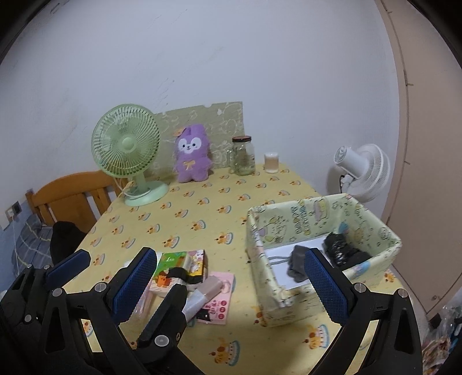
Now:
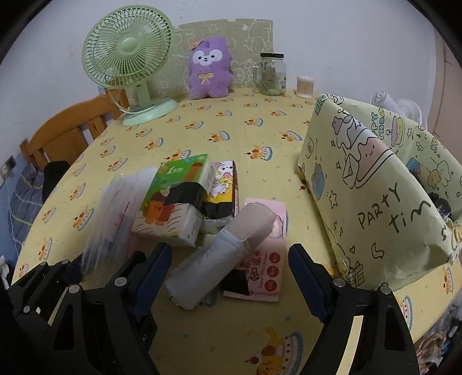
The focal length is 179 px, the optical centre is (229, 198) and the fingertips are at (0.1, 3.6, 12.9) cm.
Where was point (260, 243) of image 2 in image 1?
[216, 296]
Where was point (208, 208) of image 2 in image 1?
[188, 278]
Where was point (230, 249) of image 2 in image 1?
[199, 299]
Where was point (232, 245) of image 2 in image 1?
[200, 297]
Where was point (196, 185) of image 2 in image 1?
[181, 269]
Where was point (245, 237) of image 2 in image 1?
[205, 294]
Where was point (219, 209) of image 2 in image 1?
[195, 279]
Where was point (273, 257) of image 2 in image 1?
[223, 303]
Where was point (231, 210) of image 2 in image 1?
[201, 279]
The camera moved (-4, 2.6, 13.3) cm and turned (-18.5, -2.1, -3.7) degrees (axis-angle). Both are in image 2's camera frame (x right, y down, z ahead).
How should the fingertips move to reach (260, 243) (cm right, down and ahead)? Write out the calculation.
Same point in image 1: (216, 296)
Lens distortion: too large to triangulate
Depth ≈ 13.3 cm
Right of the camera ≈ 2.4 cm
Down from the camera ≈ 3.5 cm
Offset = (right, down, depth) - fingertips = (2.4, 3.5, 13.3) - (0.1, 3.6, 12.9) = (2.3, -0.1, 0.4) cm
If I closed now, would that point be between the fingertips? maybe
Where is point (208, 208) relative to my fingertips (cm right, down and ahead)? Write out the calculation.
Same point in image 1: (188, 278)
Lens distortion: too large to triangulate
Depth ≈ 14.3 cm
Right of the camera = (x - centre x) * depth / focal length = (208 - 229) * 14.3 / 179 = -1.7 cm
Down from the camera = (y - centre y) * depth / focal length = (208 - 198) * 14.3 / 179 = 0.8 cm
Offset = (right, down, depth) - fingertips = (-1.7, 0.8, 14.3) - (0.1, 3.6, 12.9) = (-1.8, -2.8, 1.4) cm
If I closed now, would that point be between the fingertips? no
